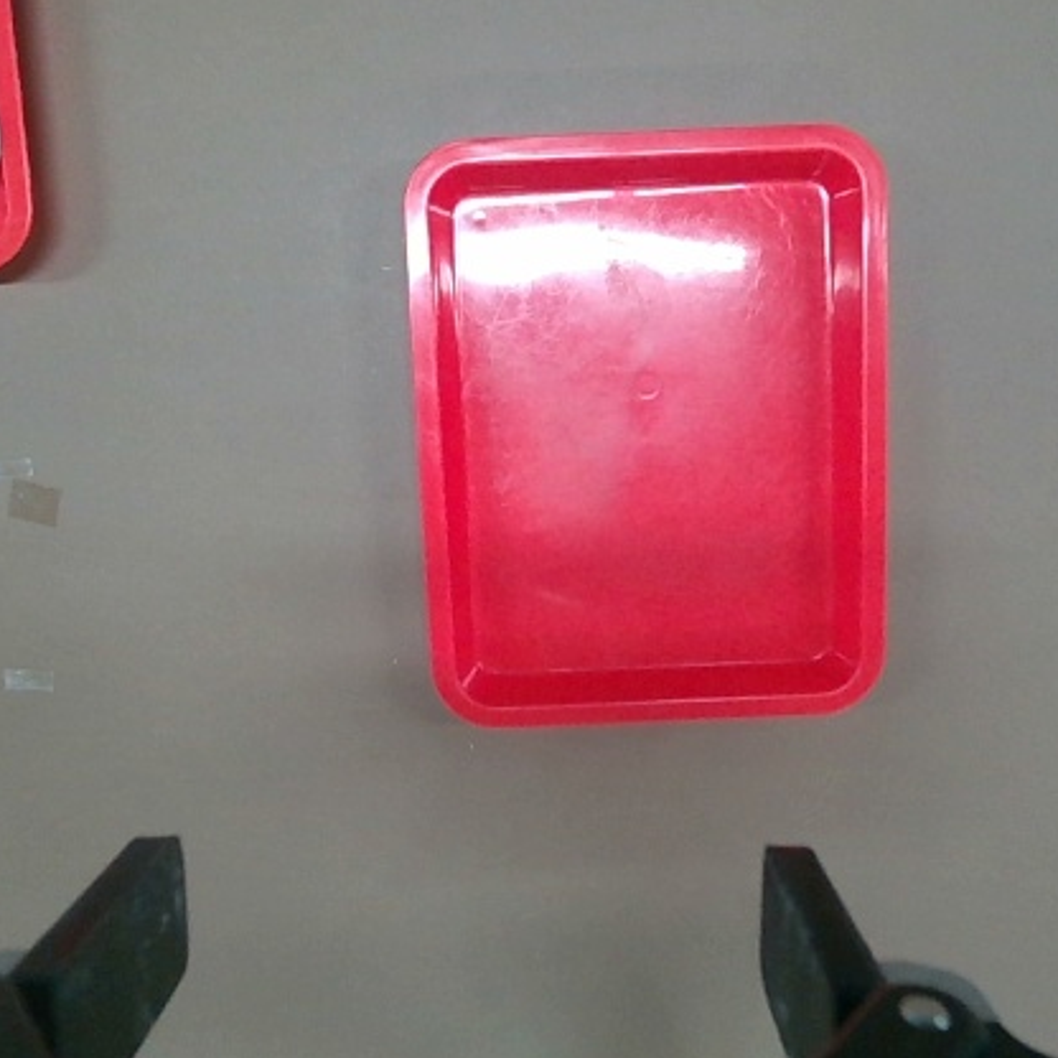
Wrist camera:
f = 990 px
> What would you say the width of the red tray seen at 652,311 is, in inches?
The span of the red tray seen at 652,311 from edge to edge is 10.3in.
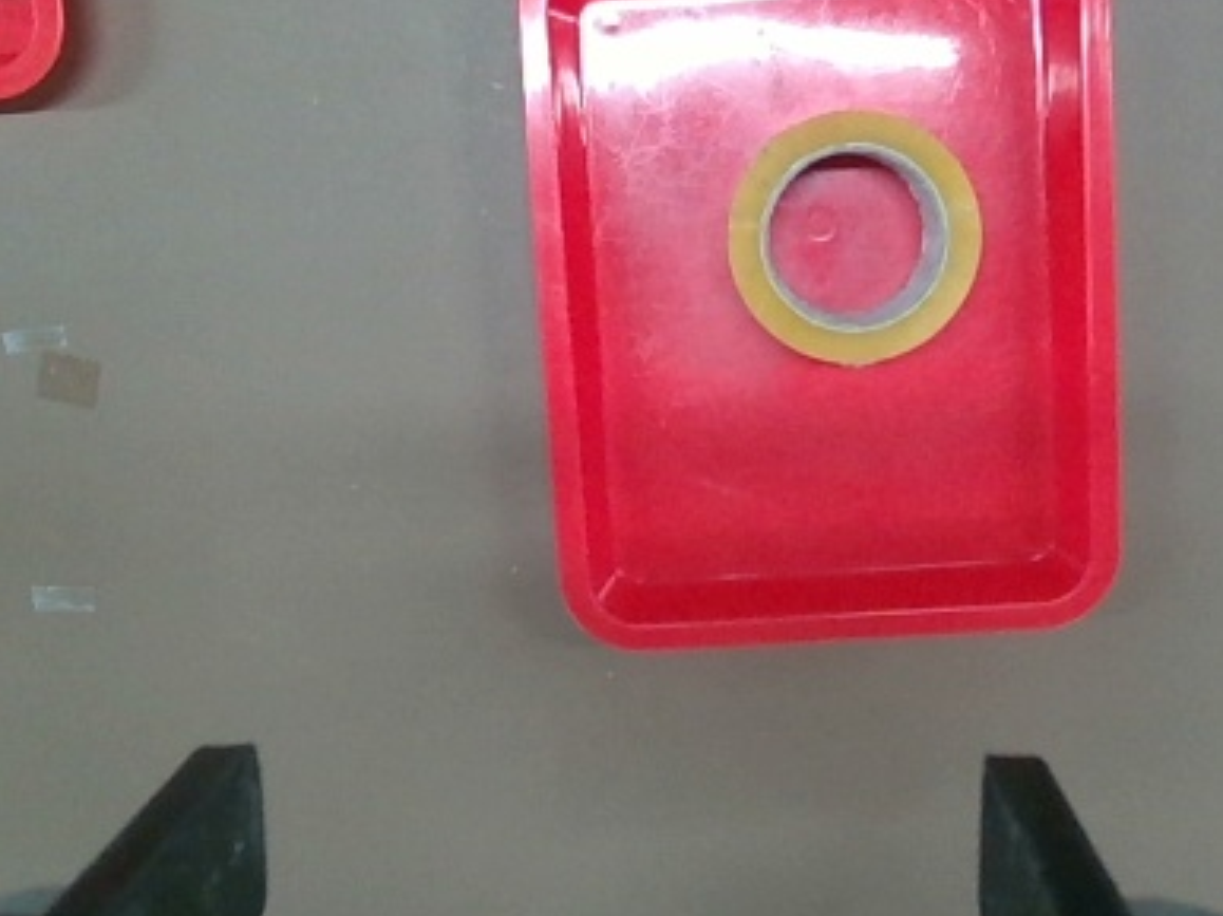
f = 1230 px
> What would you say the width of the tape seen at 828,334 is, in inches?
The span of the tape seen at 828,334 from edge to edge is 4.4in.
